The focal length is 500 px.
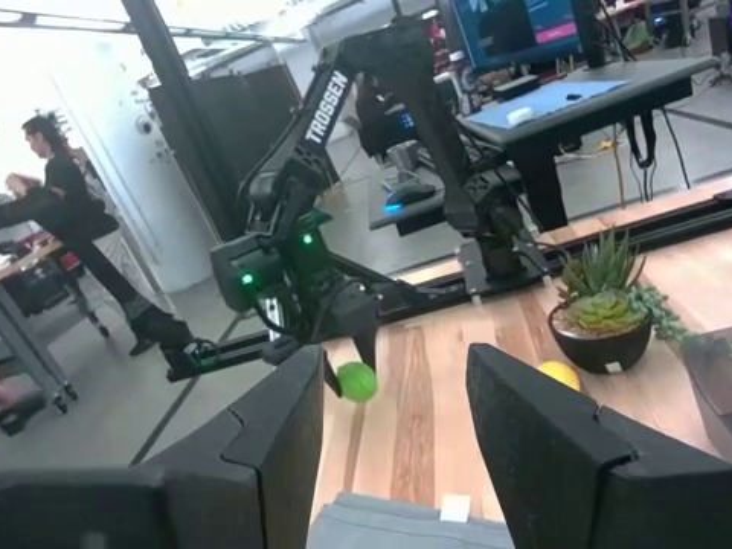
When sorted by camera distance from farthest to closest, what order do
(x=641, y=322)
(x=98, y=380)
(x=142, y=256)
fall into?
(x=142, y=256)
(x=98, y=380)
(x=641, y=322)

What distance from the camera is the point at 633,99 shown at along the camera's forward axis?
41.06 inches

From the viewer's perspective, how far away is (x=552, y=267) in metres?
0.77

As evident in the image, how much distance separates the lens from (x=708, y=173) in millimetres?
2915

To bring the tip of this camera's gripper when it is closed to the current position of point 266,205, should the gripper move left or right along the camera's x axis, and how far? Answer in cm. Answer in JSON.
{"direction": "left", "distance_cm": 11.7}

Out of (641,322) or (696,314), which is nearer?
(641,322)

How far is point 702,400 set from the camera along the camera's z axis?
0.40m

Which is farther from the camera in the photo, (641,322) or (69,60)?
(69,60)

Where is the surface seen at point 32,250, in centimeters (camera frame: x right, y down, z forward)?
(-230.9, -16.4, 333.7)

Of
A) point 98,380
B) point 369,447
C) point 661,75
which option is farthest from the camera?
point 98,380

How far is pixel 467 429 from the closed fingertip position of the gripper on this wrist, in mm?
463

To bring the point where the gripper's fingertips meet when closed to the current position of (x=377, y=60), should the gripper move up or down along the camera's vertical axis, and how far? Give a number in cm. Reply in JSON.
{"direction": "up", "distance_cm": 27.3}

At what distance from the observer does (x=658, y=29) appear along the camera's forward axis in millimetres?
5030

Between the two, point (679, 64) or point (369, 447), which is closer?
point (369, 447)

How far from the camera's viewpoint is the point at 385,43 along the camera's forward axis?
587 mm

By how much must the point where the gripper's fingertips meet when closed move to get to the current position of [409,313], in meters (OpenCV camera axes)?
(0.063, 0.044, 0.703)

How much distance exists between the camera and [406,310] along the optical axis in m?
0.81

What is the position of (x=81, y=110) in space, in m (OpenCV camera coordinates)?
(-2.178, -1.255, 3.706)

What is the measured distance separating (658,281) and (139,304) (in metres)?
0.82

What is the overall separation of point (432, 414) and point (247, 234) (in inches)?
11.71

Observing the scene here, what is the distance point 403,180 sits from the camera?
1287 mm

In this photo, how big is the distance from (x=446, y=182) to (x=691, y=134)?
3.70 metres

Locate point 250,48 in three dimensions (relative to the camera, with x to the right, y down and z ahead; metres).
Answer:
(-1.051, -2.064, 4.482)

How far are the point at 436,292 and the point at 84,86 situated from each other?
3965mm

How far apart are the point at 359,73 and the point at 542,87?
102.3cm

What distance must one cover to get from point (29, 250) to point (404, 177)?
10.329 ft

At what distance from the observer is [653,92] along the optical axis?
1.04 metres
